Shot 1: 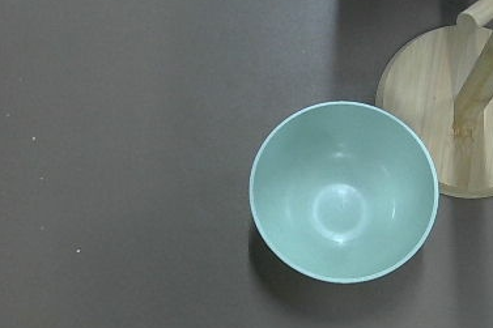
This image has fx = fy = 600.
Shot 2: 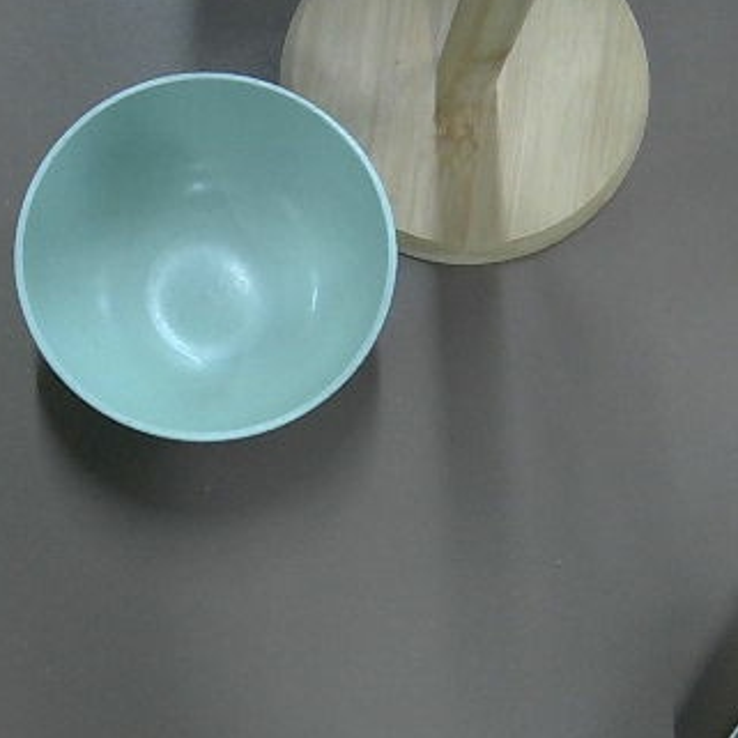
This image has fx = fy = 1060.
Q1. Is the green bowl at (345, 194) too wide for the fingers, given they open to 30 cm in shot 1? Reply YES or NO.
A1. NO

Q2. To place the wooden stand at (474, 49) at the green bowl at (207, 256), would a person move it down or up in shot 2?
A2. down

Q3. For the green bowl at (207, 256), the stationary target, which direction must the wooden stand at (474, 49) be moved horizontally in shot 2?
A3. left

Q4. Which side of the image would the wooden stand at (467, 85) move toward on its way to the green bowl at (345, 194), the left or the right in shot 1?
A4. left

